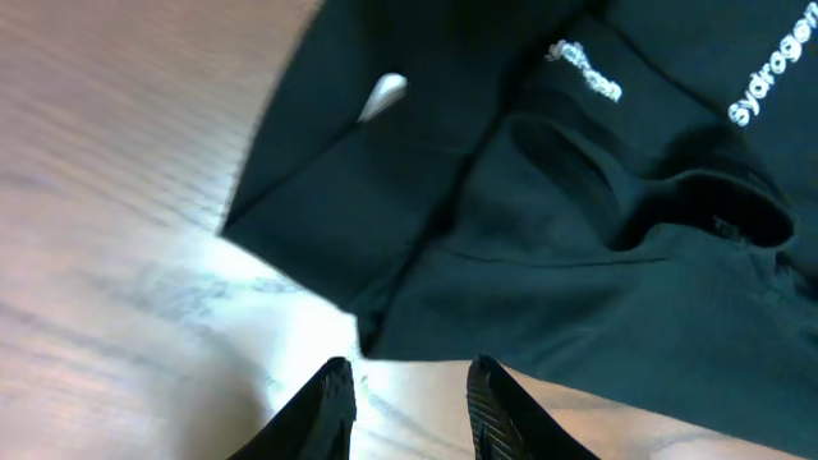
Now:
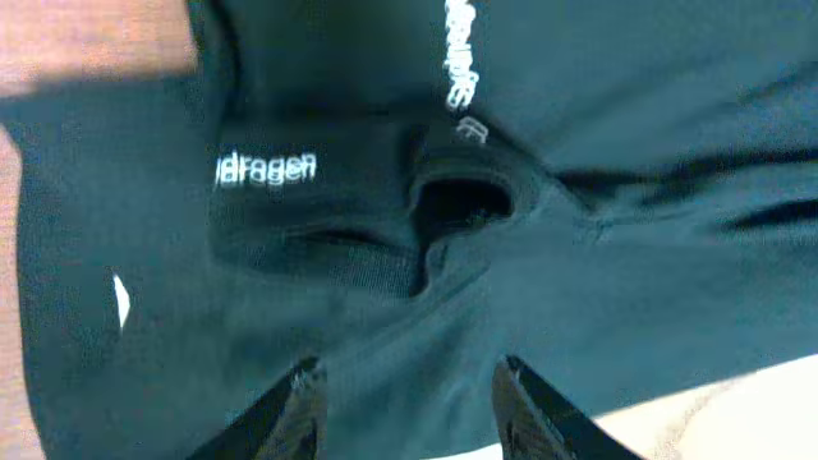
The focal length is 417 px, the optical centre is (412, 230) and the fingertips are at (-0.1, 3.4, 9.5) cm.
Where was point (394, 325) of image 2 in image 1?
[575, 258]
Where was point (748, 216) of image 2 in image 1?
out of view
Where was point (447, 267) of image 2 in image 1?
[649, 243]
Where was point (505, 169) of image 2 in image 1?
[785, 205]
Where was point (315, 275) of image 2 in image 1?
[554, 183]
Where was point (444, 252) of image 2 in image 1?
[658, 231]
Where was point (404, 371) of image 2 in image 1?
[555, 296]
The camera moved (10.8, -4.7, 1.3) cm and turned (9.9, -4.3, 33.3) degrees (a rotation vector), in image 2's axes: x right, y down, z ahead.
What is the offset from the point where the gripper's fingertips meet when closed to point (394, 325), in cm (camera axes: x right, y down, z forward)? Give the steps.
Same point in image 1: (575, 258)
Lens distortion: small
Corrected for the turn = (575, 258) rotated by (-9.9, 4.3, -33.3) degrees = (621, 222)
Parallax in x = 621 - 394 = 227 px
Pixels from centre = 621 - 412 = 209 px
Depth = (focal length * move right - pixels from centre * move ahead) / parallax = (417 * 10.8 - 209 * 1.3) / 227 = (4503.6 - 271.7) / 227 = 4231.9 / 227 = 18.6 cm
Right of the camera = (x - centre x) * depth / focal length = (394 - 412) * 18.6 / 417 = -0.8 cm
Down from the camera = (y - centre y) * depth / focal length = (325 - 230) * 18.6 / 417 = 4.2 cm
From the fingertips = (right, down, depth) - fingertips = (-0.8, 4.2, 18.6) - (-0.1, 3.4, 9.5) = (-0.7, 0.8, 9.1) cm
Between the fingers? no
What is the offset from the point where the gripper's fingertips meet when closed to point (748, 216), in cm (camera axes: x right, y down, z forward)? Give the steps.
Same point in image 1: out of view, so can't triangulate
Depth: about 21.2 cm
Right of the camera: about 17.3 cm
Down from the camera: about -0.7 cm
From the fingertips = (right, down, depth) - fingertips = (17.3, -0.7, 21.2) - (-0.1, 3.4, 9.5) = (17.4, -4.1, 11.7) cm
Between the fingers? no
